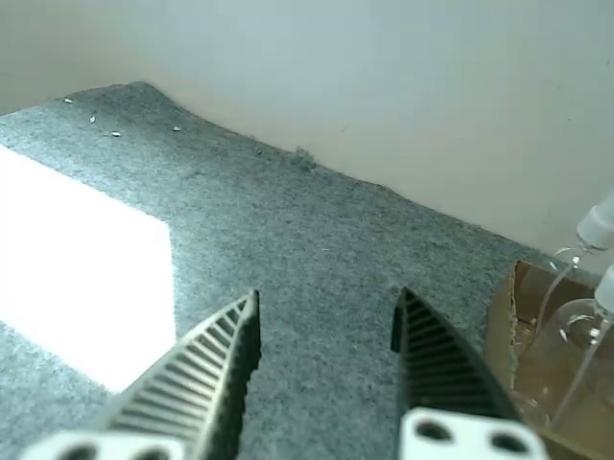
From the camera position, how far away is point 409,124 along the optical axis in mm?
462

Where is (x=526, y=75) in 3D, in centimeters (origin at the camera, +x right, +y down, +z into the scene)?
(20.1, -14.3, 39.6)

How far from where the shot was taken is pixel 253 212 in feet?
1.38

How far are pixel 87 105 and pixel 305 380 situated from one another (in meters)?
0.44

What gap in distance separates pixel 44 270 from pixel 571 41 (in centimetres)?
45.9

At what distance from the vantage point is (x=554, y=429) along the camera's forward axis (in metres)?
0.28

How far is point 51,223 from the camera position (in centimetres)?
35.1

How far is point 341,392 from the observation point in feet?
0.91

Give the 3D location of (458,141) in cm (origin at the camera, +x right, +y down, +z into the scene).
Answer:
(15.8, -9.4, 44.9)

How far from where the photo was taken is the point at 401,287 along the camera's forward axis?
0.37m

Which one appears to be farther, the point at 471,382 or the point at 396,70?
the point at 396,70

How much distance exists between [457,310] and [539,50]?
0.24 m

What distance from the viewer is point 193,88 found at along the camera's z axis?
21.77 inches

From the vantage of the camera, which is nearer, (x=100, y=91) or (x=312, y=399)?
(x=312, y=399)

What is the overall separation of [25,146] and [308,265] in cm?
31.2

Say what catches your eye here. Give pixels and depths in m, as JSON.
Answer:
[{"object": "box", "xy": [508, 316], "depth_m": 0.297}]

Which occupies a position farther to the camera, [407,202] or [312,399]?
[407,202]

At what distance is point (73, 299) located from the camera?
295 millimetres
